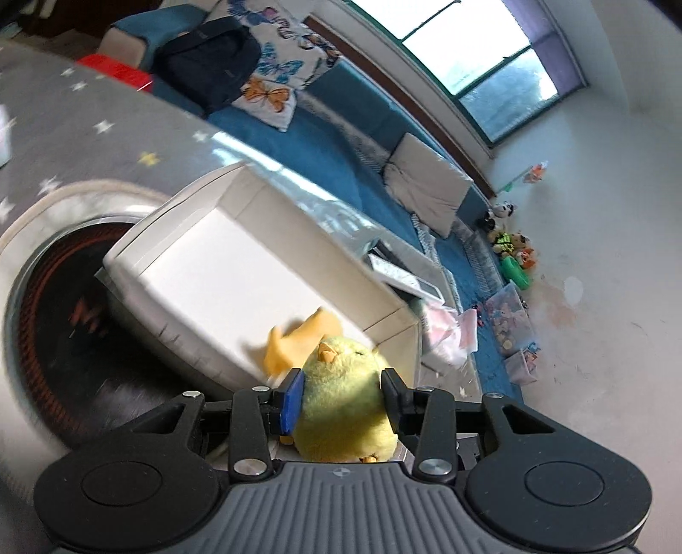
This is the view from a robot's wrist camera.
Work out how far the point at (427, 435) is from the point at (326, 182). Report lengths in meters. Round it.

1.27 m.

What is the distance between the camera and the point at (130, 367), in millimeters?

194 mm.

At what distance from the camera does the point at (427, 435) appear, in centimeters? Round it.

7 cm.

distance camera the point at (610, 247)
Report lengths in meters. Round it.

1.50 m.

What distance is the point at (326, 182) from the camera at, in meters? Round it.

1.23 m.

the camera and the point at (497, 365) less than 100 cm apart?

No.

